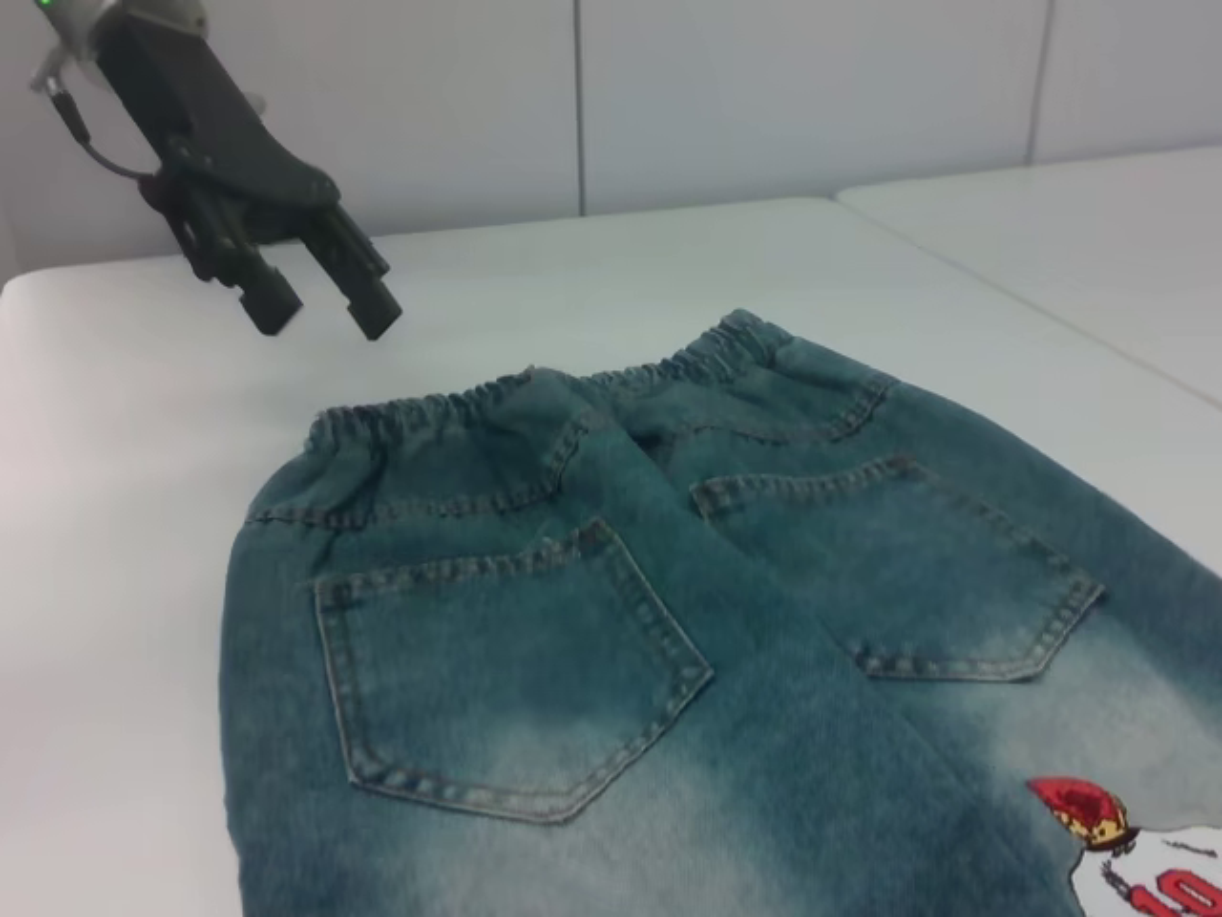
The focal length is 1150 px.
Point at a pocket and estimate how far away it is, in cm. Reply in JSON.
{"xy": [503, 686], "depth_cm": 37.8}
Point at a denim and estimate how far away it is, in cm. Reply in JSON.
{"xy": [728, 629], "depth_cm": 38.5}
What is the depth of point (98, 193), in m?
0.75
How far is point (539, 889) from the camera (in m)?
0.31
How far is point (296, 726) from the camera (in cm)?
36.4
